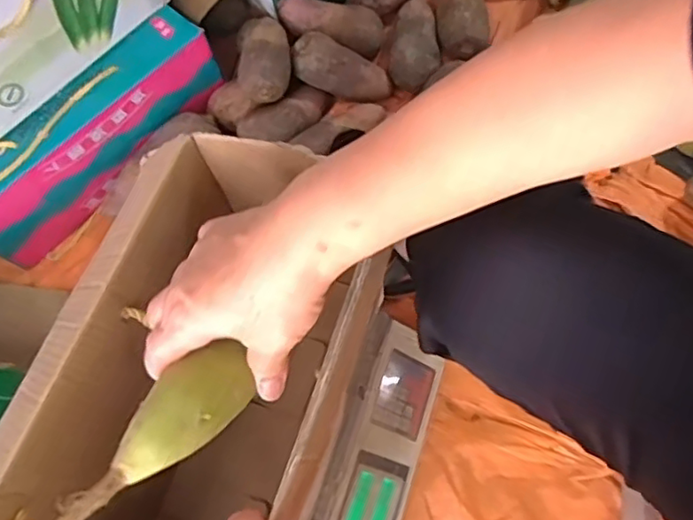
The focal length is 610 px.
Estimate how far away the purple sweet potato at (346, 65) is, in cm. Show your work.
Opposite edges: (292, 46), (389, 95)
Real size ≈ 14.2 cm
Size in pixels = √((389 - 292)² + (95 - 46)²) = 109 px
Depth = focal length × real size / size in pixels = 610 × 14.2 / 109 = 79.5 cm
